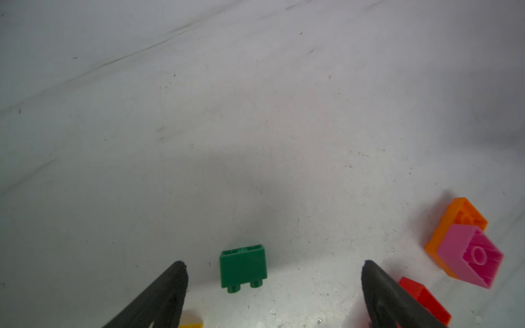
<question>To drag the green brick at [243, 262] away from the orange brick at [462, 213], should I pull it leftward in the picture?</question>
<answer>yes</answer>
<question>After rotating the image 180 degrees, does the orange brick at [462, 213] appear to the left of the green brick at [243, 262]?</question>
<answer>yes</answer>
